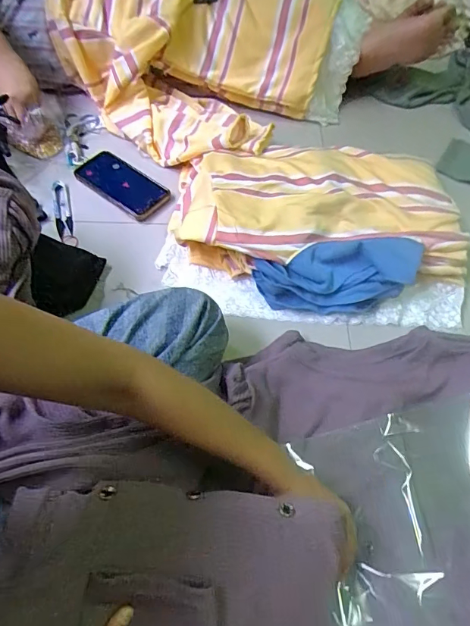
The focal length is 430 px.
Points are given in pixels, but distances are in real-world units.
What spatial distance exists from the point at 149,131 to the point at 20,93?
219 mm

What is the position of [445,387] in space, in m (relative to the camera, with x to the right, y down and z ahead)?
(0.272, 0.097, 0.559)

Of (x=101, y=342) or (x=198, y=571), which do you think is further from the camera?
(x=198, y=571)

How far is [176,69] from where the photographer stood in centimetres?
79.3

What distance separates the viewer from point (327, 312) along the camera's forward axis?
631 mm

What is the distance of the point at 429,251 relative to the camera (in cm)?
61.1

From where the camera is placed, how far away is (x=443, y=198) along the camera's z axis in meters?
0.672

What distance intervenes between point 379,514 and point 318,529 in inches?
5.83

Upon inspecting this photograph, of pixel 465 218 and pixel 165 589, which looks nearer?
pixel 165 589

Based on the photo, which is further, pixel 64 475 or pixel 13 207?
pixel 13 207

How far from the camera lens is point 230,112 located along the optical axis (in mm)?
818

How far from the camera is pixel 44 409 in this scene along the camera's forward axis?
0.386 metres

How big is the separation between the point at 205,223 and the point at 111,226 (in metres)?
0.201

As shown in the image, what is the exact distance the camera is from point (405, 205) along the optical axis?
2.121 feet

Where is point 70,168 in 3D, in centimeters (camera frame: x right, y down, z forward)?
(-28.1, -24.8, 74.0)

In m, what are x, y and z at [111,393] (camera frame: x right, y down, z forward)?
(-0.091, 0.059, 0.318)

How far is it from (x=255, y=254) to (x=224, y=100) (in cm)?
43.1

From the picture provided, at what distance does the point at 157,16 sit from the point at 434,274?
611 mm

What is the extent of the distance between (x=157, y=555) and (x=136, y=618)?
0.150ft

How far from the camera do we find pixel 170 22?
72.8cm

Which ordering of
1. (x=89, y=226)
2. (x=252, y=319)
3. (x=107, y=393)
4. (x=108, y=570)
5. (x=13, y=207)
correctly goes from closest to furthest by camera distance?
1. (x=107, y=393)
2. (x=108, y=570)
3. (x=13, y=207)
4. (x=252, y=319)
5. (x=89, y=226)

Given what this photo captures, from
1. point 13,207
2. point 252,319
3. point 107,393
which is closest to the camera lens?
point 107,393

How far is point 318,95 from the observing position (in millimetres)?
838
